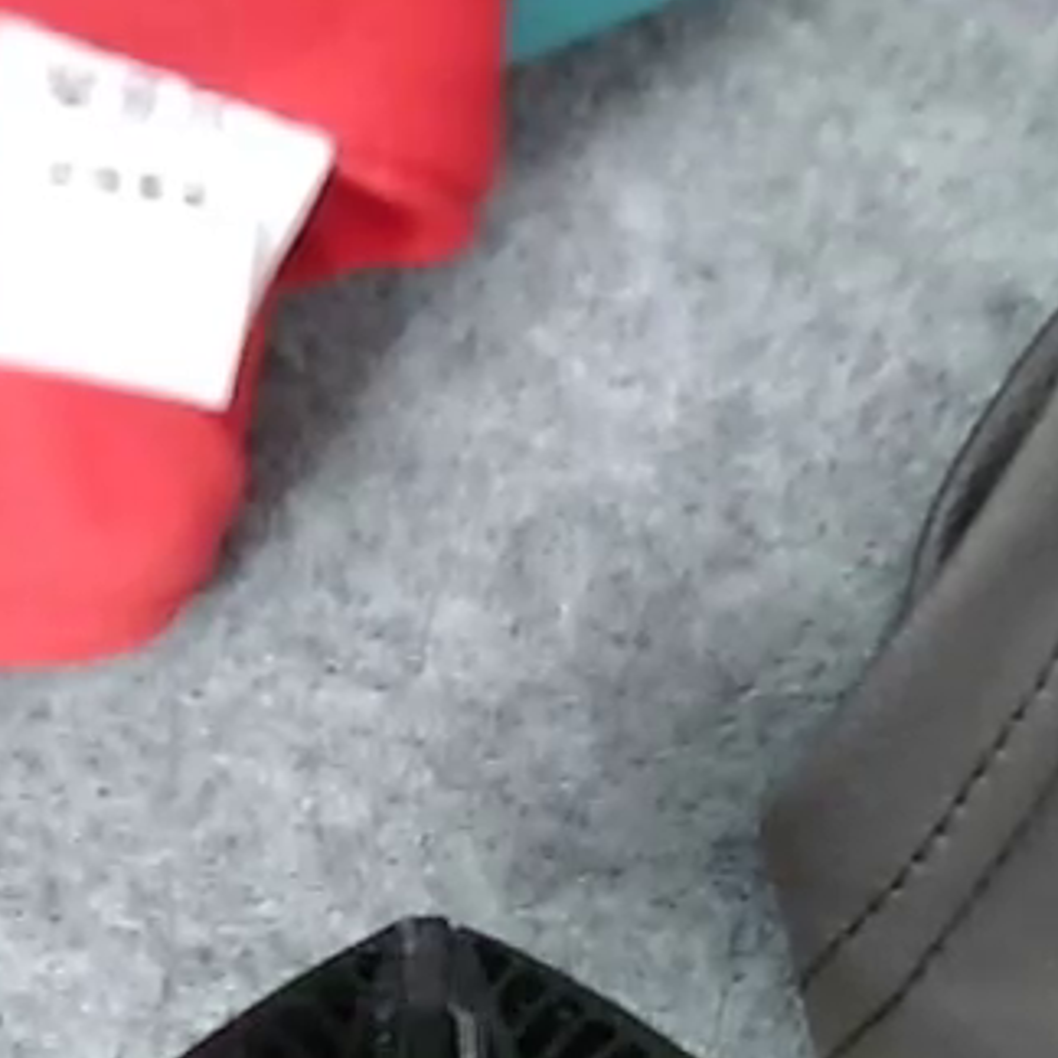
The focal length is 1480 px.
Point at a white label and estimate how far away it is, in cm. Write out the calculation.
Location: (142, 200)
Endpoints: (56, 374), (165, 73)
Apparent span = √((165 − 56)² + (374 − 73)²) = 320 px
Actual span ≈ 1.7 cm
Depth = focal length × actual span / apparent span = 1480 × 1.7 / 320 = 7.9 cm
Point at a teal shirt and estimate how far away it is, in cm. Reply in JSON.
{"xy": [569, 11], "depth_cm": 9.6}
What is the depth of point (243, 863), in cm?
13.6
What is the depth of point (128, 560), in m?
0.104
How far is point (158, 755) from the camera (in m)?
0.131
